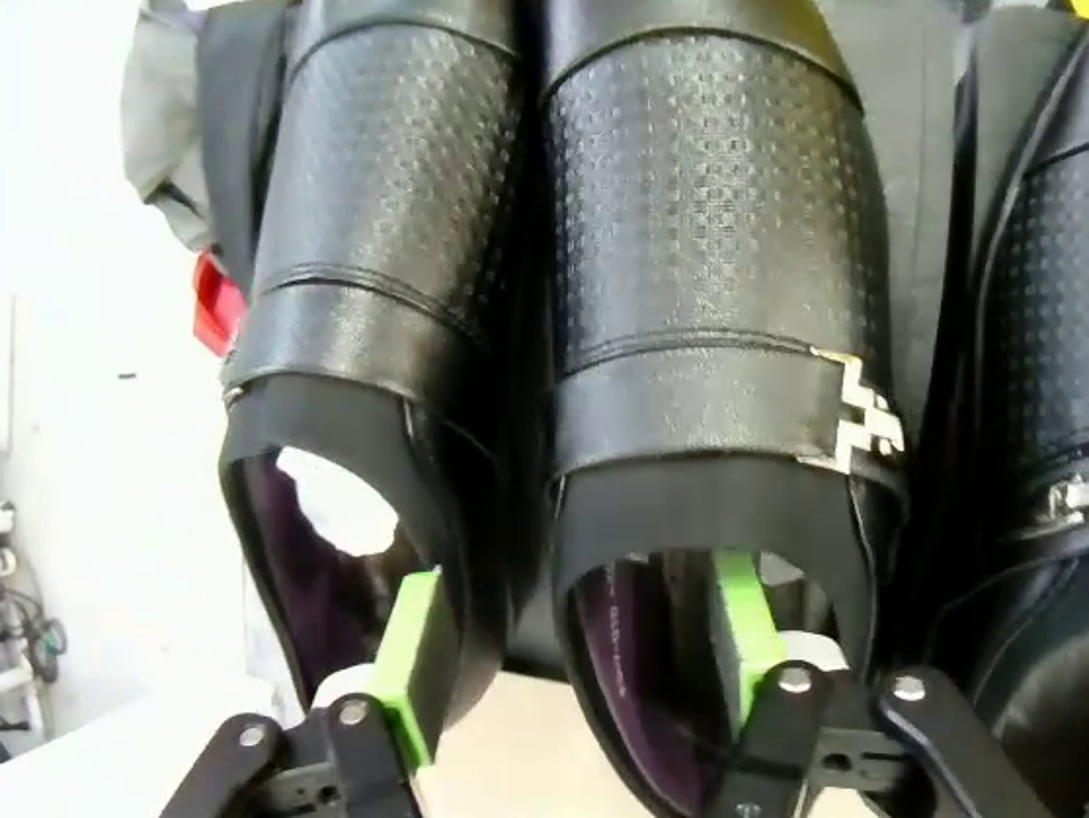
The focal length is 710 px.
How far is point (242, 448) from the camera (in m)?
0.15
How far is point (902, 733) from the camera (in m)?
0.09
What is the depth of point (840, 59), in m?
0.15
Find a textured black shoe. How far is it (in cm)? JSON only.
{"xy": [726, 422], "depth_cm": 12.9}
